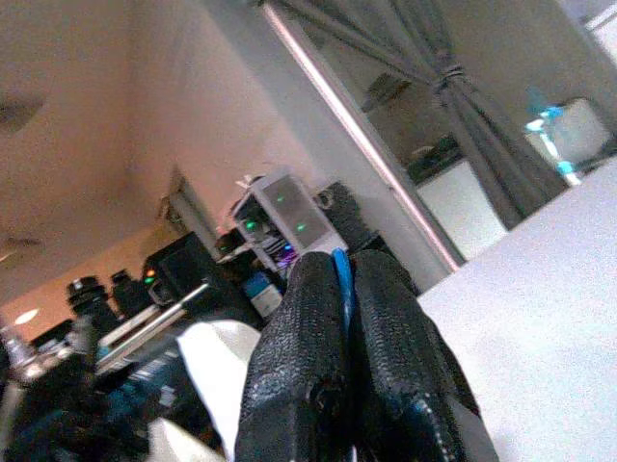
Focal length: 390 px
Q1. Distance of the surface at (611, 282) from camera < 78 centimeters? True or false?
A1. true

